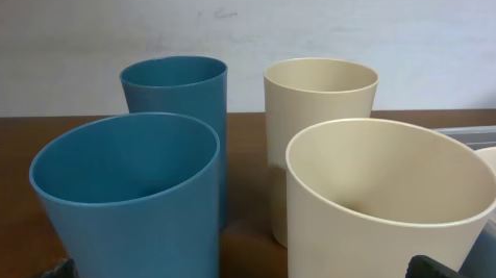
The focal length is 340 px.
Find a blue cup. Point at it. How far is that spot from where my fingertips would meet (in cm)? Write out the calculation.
Where the fingertips would meet: pixel (243, 275), depth ≈ 9.5 cm
Blue cup: pixel (124, 175), depth ≈ 20.9 cm
Ahead = object depth - fingertip depth = 20.9 - 9.5 = 11.4 cm
Right of the fingertips ≈ -7.5 cm
Down from the fingertips ≈ -2.2 cm
Straight-line distance = √(ahead² + right² + down²) = √(11.4² + (-7.5)² + (-2.2)²) = 13.8 cm
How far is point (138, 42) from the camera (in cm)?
56.9
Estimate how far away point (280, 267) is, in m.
0.312
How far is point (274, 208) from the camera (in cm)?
32.8
